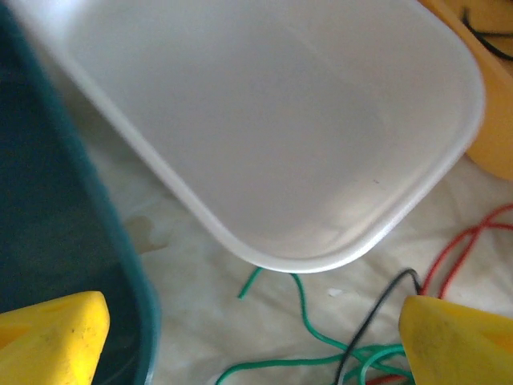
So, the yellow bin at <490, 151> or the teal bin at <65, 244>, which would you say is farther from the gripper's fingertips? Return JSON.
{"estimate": "yellow bin"}
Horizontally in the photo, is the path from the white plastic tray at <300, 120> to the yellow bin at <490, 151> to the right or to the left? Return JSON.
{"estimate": "right"}
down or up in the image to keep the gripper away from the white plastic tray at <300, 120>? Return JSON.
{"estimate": "down"}
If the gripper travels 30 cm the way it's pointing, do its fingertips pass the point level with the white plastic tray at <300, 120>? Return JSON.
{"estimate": true}
